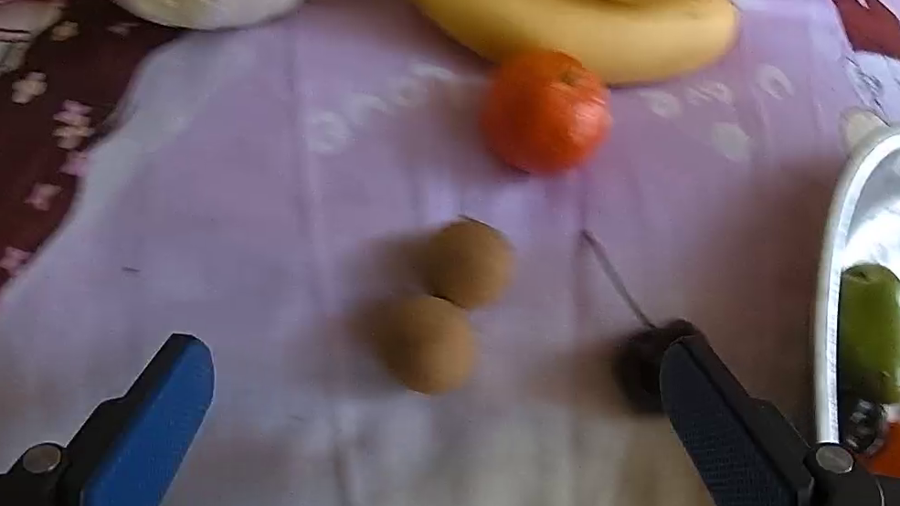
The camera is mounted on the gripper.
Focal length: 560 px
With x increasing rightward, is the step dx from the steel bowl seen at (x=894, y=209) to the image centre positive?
no
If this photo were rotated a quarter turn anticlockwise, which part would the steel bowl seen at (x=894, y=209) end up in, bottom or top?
top
